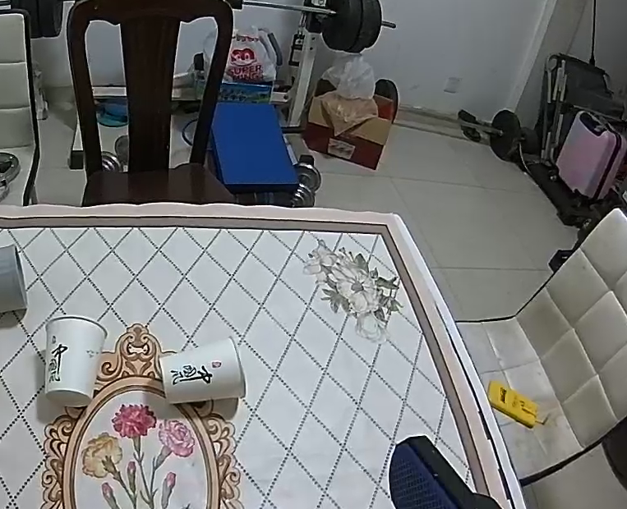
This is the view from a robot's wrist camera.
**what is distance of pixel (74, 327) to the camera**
0.51 metres.

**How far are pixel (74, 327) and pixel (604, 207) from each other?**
2.93 metres.

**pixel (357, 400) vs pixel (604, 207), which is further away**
Pixel (604, 207).

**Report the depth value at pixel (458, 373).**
0.71 metres.

